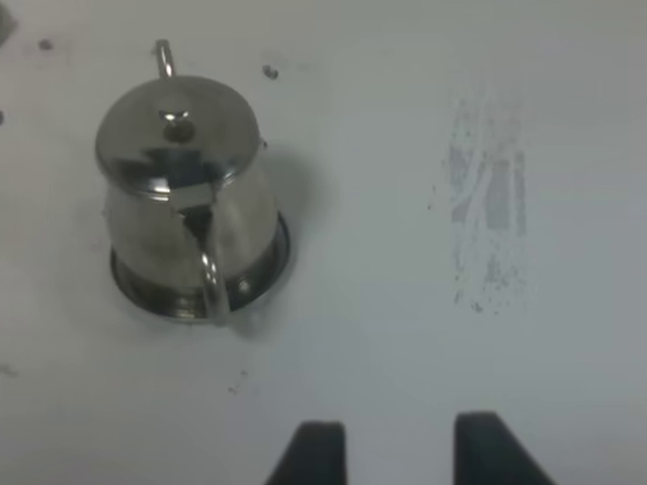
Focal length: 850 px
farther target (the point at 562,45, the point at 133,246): The point at 562,45.
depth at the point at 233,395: 40.4 cm.
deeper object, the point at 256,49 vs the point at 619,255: The point at 256,49.
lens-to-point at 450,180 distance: 49.1 cm.
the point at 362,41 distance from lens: 57.3 cm.
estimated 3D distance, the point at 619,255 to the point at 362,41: 22.8 cm.
